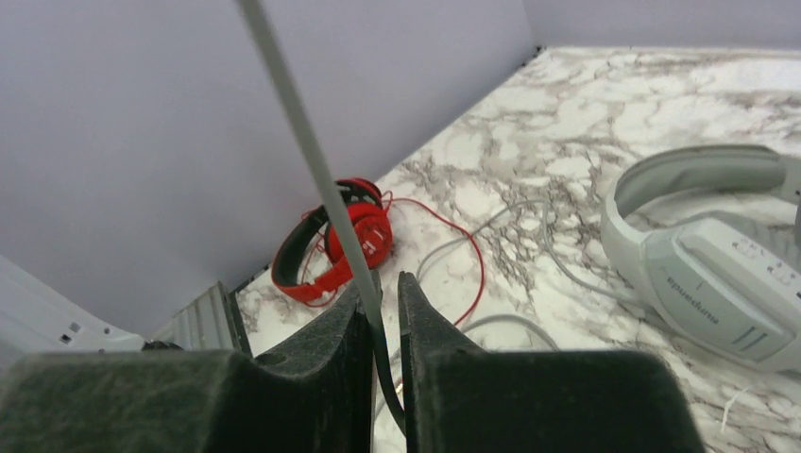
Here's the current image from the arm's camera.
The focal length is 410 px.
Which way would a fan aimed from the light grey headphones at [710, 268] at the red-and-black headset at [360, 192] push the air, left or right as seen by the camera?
Left
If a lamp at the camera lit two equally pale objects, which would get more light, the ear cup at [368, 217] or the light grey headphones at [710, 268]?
The light grey headphones
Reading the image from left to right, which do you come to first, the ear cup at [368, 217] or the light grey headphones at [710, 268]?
The ear cup
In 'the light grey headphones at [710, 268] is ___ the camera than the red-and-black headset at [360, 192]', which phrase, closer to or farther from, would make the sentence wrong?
Farther from
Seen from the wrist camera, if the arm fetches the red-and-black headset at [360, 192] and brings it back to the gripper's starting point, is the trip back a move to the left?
No
